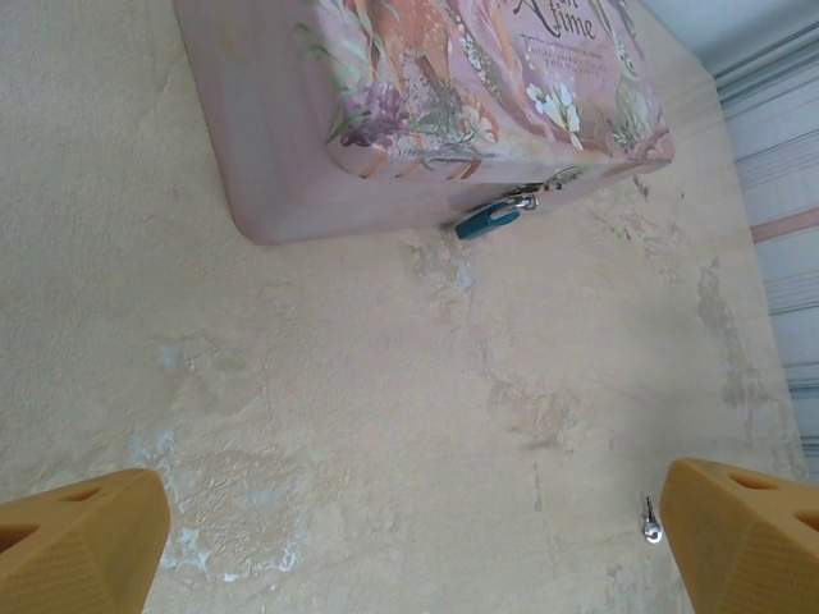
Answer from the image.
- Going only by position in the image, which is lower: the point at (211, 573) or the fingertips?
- The point at (211, 573).
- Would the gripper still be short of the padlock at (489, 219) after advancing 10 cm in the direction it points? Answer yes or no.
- Yes.
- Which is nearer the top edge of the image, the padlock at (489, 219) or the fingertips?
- The padlock at (489, 219).
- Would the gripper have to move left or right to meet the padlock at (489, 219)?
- Right.
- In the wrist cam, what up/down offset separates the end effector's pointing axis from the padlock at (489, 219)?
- Up by 0.2 cm.
